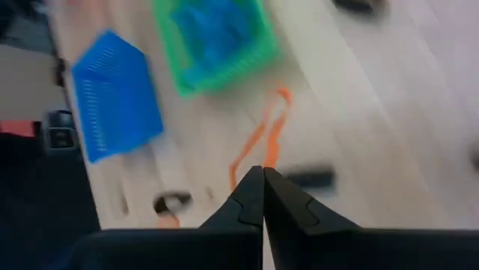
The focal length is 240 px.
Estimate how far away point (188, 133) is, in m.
0.32
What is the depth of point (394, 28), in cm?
19.9
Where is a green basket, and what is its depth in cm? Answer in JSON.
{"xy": [260, 52], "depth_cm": 21.2}
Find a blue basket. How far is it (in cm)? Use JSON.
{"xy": [120, 118], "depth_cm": 38.8}
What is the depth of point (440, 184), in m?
0.18
